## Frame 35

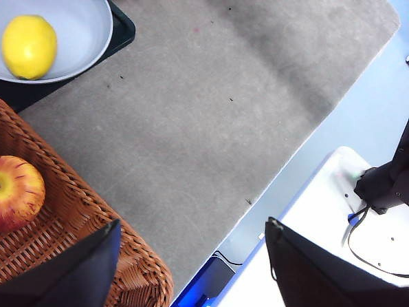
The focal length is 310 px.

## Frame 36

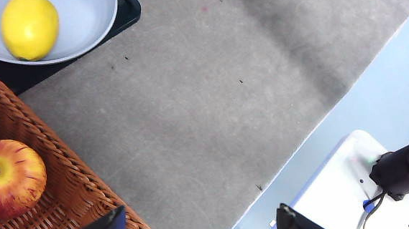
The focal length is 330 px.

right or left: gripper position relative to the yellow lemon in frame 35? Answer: right
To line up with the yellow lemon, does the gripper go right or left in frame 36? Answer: left
